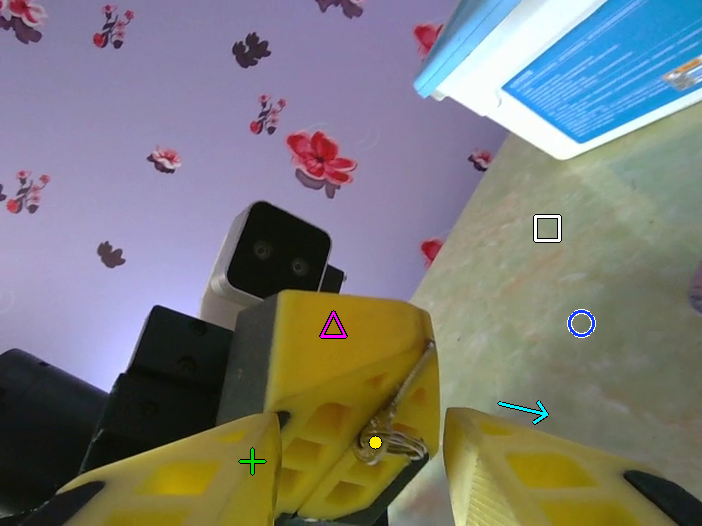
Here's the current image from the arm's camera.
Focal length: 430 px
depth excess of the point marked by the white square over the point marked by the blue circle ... 0.105 m
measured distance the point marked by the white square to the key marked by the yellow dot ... 0.376 m
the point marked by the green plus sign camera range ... 0.072 m
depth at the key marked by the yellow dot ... 0.102 m
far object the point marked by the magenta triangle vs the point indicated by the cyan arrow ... the point indicated by the cyan arrow
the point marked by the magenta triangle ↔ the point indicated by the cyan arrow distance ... 0.257 m
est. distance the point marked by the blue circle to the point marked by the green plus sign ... 0.305 m
